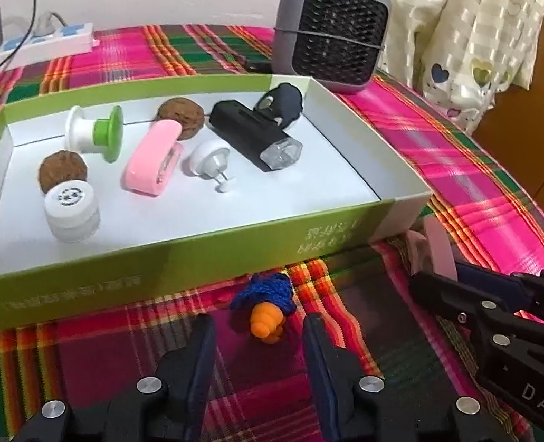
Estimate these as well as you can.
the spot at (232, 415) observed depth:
4.1 in
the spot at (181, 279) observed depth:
4.9 in
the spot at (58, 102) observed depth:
6.7 in
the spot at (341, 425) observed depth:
2.6 in
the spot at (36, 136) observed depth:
6.9 in
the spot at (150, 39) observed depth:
14.6 in
